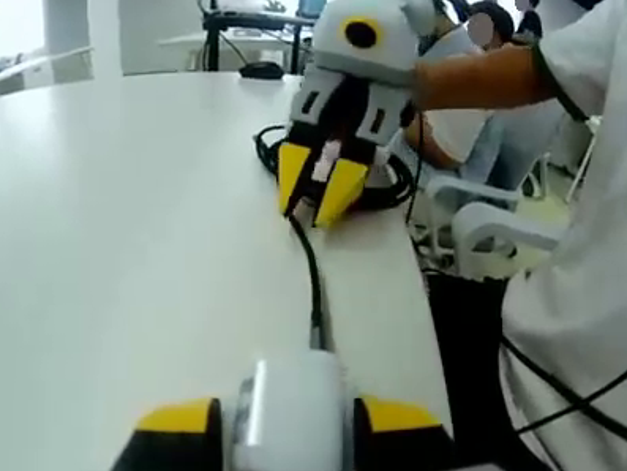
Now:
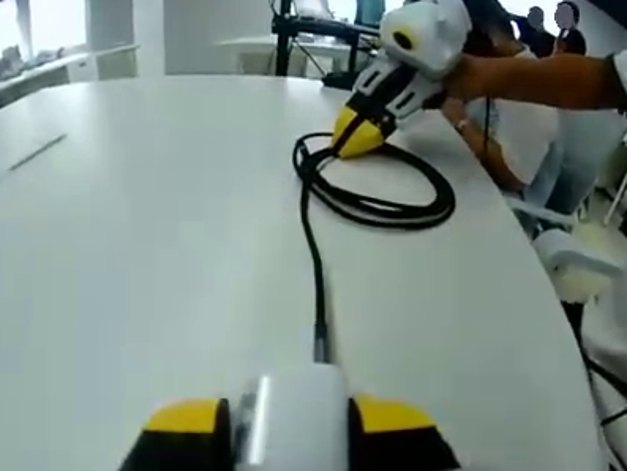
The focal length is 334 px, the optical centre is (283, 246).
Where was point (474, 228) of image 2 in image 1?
hidden
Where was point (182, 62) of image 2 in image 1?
[138, 62]
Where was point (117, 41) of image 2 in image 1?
[74, 44]
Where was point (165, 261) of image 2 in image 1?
[36, 246]
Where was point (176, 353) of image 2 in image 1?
[23, 315]
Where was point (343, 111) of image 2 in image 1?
moved
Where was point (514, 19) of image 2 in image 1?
[449, 0]
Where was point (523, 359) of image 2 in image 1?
[347, 332]
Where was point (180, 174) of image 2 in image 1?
[71, 173]
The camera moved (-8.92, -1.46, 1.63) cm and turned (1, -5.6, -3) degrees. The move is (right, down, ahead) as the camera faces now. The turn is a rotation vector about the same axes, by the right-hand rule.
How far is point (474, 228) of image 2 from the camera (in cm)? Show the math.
Same point in image 1: hidden, so can't triangulate
Depth ≈ 24.4 cm
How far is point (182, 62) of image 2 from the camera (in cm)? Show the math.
Same point in image 1: (138, 62)
Lens distortion: too large to triangulate
Depth ≈ 424.9 cm
